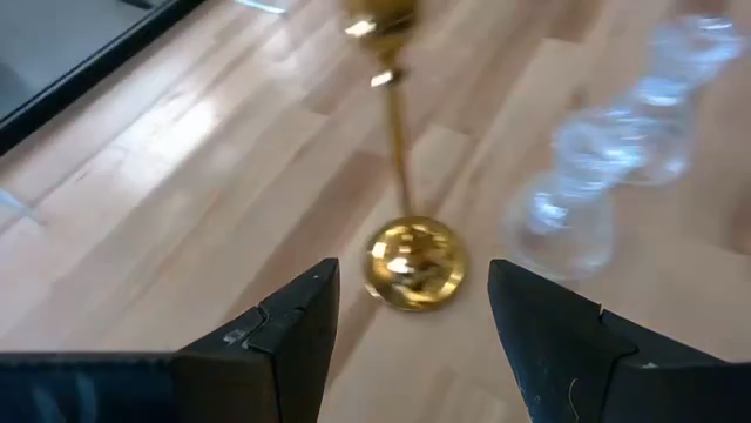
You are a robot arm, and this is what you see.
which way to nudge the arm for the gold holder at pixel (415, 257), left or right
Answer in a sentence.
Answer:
From the hand's current position, the gold holder at pixel (415, 257) is to the right.
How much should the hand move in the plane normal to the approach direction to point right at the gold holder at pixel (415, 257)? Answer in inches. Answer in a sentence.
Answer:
The sideways and vertical offset from the gripper's axis to the gold holder at pixel (415, 257) is 1 in to the right and 2 in down.
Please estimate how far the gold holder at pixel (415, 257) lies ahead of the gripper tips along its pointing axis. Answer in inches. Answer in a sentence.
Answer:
Counting only the direction the gripper points, the gold holder at pixel (415, 257) is ahead of the jaw tips by 5 in.
